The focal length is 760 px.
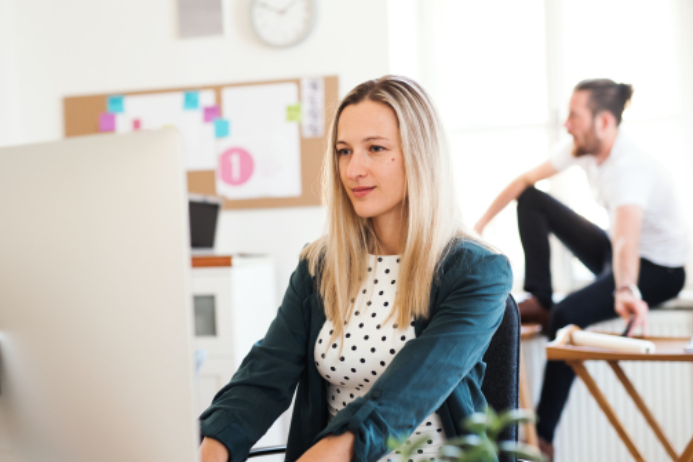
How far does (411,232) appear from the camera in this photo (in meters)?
1.44

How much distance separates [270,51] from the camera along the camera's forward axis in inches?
135

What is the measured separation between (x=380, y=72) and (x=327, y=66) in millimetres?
248

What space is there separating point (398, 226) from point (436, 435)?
1.37ft

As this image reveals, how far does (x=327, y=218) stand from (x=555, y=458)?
6.98ft

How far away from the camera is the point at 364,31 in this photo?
331 centimetres

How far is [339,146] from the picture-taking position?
1.53 metres

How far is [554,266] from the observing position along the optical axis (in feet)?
11.3

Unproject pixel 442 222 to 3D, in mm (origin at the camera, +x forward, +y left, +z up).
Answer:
(1461, -185, 16)

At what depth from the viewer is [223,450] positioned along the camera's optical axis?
47.2 inches

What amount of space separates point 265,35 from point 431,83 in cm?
84

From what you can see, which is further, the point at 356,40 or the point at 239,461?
the point at 356,40

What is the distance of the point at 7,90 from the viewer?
3664mm

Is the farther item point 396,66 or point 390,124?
point 396,66

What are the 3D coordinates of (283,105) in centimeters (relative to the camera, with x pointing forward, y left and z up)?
(341, 28, 56)

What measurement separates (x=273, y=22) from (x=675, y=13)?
5.73 ft

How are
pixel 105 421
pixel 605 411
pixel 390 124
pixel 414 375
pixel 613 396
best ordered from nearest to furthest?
pixel 105 421 → pixel 414 375 → pixel 390 124 → pixel 605 411 → pixel 613 396

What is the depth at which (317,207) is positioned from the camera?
343 centimetres

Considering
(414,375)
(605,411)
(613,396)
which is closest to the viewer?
(414,375)

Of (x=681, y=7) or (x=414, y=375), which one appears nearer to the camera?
(x=414, y=375)

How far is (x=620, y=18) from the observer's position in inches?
134

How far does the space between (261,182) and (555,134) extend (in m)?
1.36

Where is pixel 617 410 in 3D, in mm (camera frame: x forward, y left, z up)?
(3153, -1123, -741)
